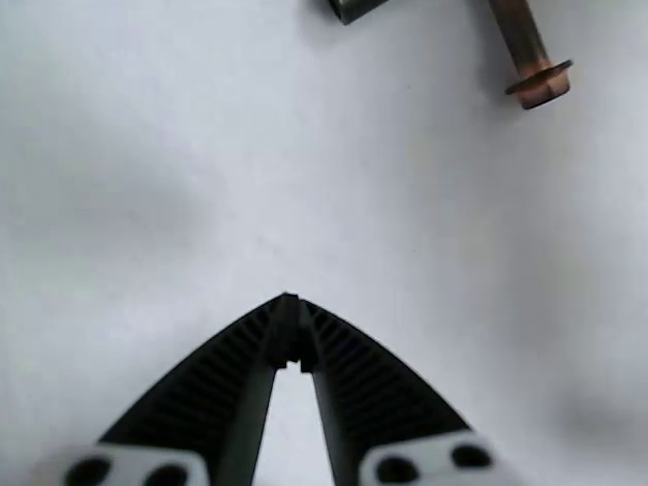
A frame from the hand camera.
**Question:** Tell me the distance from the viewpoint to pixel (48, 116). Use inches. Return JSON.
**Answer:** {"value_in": 6.3}

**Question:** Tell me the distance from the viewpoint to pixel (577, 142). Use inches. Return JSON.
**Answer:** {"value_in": 6.5}

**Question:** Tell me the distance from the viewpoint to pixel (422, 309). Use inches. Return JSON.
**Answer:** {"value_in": 7.0}

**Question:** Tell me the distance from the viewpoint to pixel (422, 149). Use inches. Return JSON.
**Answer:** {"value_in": 6.5}

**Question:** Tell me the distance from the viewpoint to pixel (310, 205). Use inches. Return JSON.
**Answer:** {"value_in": 6.6}

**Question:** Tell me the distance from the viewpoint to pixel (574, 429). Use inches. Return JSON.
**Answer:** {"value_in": 7.4}

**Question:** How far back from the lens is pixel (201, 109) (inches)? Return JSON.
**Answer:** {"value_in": 6.3}

